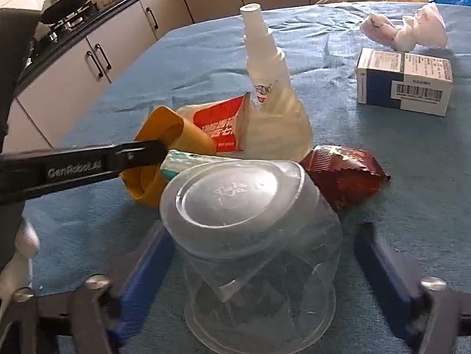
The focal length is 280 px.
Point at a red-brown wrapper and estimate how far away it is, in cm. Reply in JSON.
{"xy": [342, 174], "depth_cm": 13.0}
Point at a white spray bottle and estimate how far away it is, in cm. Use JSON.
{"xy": [264, 51], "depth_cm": 19.2}
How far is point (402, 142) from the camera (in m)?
0.187
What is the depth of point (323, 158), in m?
0.135
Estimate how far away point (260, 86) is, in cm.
21.0
